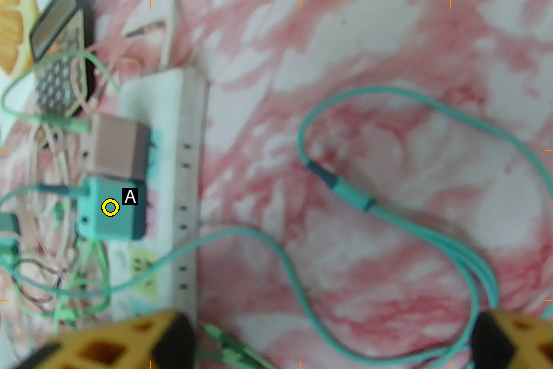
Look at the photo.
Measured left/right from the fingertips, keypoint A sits 14.5 centimeters to the left.
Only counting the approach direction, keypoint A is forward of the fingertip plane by 12.2 centimeters.
